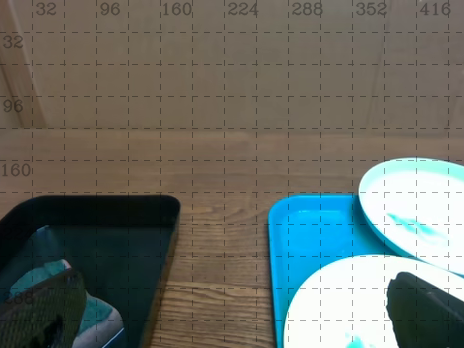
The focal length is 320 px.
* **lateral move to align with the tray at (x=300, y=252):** right: 7 cm
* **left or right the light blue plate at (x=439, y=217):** right
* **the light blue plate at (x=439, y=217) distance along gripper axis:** 23 cm
